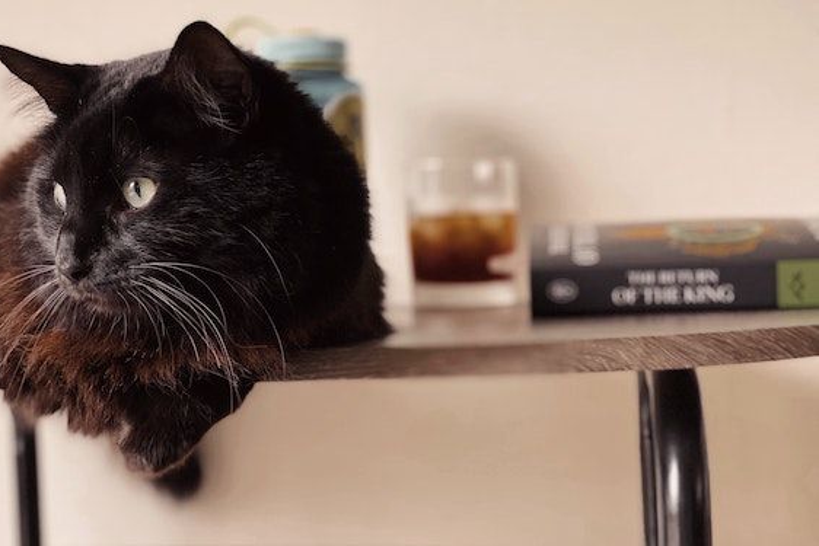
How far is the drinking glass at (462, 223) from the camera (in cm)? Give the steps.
Endpoints: (462, 157), (462, 307)
True size: about 14.8 cm
Size in pixels = 307 - 157 = 150 px
Focal length: about 1040 px
Depth = focal length * true size / size in pixels = 1040 * 14.8 / 150 = 102.6 cm
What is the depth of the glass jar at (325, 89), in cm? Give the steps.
Endpoints: (258, 43), (365, 162)
True size: about 15.3 cm
Size in pixels = sqrt((365 - 258)^2 + (162 - 43)^2) = 160 px
Depth = focal length * true size / size in pixels = 1040 * 15.3 / 160 = 99.5 cm
